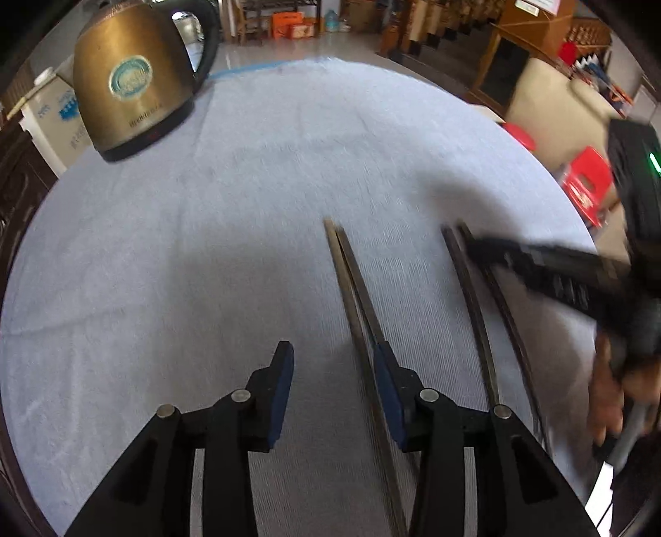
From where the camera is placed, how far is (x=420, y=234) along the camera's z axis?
7.01 inches

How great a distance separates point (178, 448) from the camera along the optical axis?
2.05 inches

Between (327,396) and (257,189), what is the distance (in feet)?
0.52

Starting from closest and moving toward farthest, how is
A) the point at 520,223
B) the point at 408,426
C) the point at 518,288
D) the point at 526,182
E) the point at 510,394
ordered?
the point at 408,426, the point at 510,394, the point at 518,288, the point at 520,223, the point at 526,182

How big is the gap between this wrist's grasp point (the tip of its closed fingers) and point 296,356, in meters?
0.02

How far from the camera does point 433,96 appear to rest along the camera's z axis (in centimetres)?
29.3

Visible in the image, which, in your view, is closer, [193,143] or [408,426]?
[408,426]

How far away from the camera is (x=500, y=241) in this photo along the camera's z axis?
14.5 centimetres

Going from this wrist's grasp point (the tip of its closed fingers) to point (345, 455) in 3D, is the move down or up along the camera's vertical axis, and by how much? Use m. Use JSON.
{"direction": "down", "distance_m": 0.061}

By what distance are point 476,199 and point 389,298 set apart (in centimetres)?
14.0

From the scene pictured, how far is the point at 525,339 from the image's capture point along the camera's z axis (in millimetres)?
148

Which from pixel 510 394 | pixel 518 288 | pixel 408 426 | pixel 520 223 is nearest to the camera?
pixel 408 426

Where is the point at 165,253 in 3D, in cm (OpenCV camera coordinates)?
(-12.4, -2.3, 16.1)

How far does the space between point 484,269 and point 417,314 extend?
0.238 feet

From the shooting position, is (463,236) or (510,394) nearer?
(510,394)

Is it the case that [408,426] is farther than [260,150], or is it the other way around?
[260,150]

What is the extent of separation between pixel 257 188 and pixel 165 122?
187 mm

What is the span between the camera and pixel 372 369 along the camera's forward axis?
139 millimetres

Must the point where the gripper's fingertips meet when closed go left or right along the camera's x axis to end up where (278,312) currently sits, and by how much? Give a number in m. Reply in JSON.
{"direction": "left", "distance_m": 0.030}

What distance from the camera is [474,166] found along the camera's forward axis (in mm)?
221

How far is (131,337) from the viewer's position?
0.441ft

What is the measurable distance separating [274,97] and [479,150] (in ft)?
0.87

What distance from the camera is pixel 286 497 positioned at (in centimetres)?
10.5

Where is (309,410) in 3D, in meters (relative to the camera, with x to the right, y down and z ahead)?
(-0.011, 0.070, 0.128)

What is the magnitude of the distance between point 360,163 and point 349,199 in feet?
0.15

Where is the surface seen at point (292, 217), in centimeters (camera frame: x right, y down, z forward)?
(-2.7, -4.7, 17.7)

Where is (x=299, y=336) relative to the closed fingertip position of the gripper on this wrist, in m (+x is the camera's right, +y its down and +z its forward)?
(-0.018, -0.004, 0.014)
